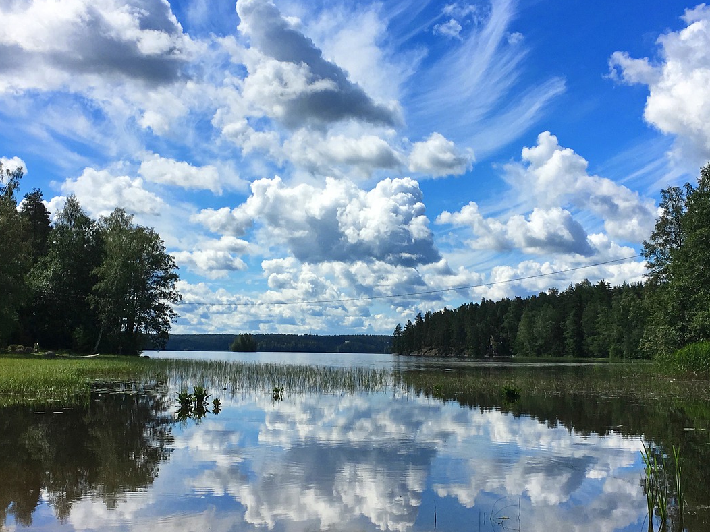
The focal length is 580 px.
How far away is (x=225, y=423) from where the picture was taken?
18.3m

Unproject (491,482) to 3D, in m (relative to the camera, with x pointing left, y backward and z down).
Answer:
(-2.47, -10.45, 3.91)

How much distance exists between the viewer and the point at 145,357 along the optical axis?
63757 mm

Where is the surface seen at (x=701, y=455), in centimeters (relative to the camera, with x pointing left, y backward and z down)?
(-760, -1249, 416)

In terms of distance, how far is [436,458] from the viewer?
1249cm

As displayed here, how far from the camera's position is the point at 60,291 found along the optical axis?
60393 mm

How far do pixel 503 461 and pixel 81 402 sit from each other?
1633 centimetres

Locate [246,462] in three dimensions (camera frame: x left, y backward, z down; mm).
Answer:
(2235, -12139, 4059)

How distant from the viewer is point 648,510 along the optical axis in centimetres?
840

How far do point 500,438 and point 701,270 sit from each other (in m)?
35.3

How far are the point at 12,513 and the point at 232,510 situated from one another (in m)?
3.05

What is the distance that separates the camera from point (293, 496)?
9432 mm

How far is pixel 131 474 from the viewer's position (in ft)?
36.4

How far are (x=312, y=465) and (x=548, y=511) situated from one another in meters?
4.84

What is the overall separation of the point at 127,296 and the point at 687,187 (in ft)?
174

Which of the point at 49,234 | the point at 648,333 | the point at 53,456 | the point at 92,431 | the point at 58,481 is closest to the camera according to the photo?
the point at 58,481

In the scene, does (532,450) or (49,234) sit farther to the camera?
(49,234)

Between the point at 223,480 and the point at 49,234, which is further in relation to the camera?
the point at 49,234

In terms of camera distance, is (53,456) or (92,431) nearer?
(53,456)

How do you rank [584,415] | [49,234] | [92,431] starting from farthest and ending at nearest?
[49,234] > [584,415] > [92,431]

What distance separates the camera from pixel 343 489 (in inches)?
389

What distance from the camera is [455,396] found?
26274 mm

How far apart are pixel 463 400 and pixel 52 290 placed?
4960cm
